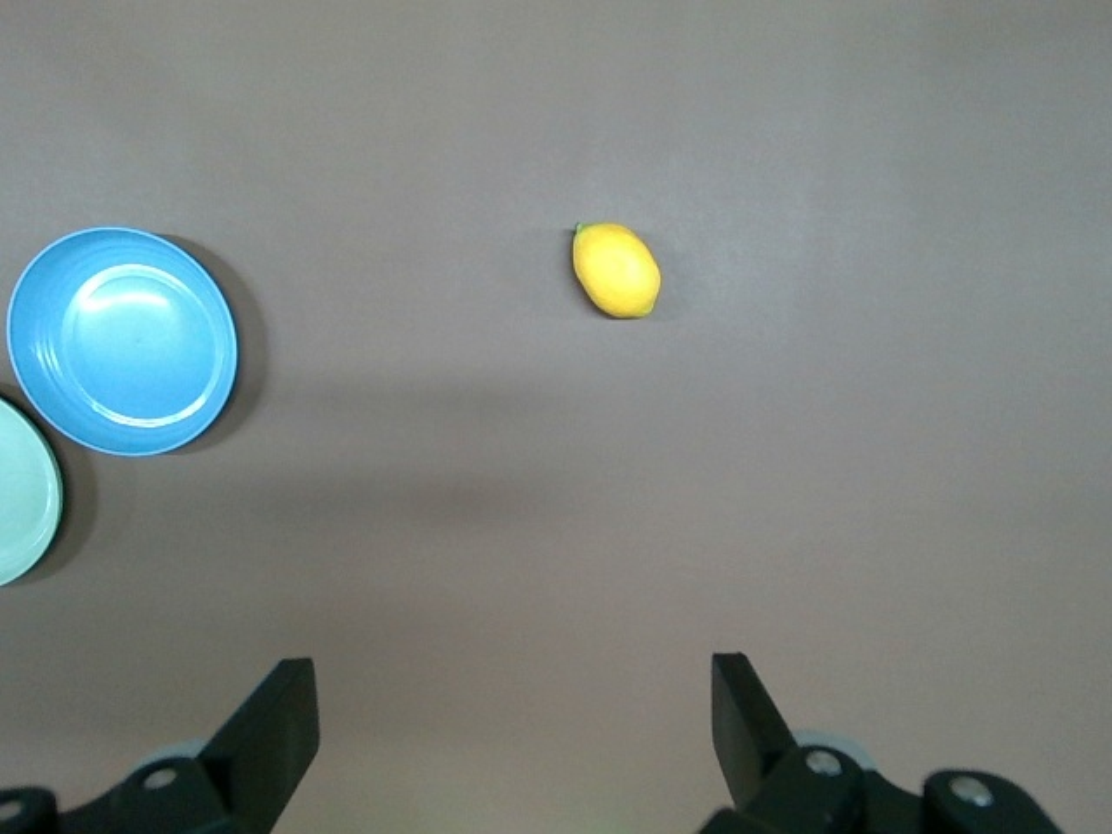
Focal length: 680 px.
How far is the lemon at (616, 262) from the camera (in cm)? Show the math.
True size ≈ 7.3 cm
Edge pixels: (616, 225), (616, 317)
Size in pixels = 317 - 225 = 92 px
Distance = focal length × true size / size in pixels = 680 × 7.3 / 92 = 54.0 cm
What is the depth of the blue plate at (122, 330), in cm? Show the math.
True size ≈ 19.5 cm
Edge pixels: (122, 228), (122, 454)
Size in pixels = 454 - 228 = 226 px
Distance = focal length × true size / size in pixels = 680 × 19.5 / 226 = 58.7 cm
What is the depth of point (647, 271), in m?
0.533
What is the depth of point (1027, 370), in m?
0.595
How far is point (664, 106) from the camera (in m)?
0.565
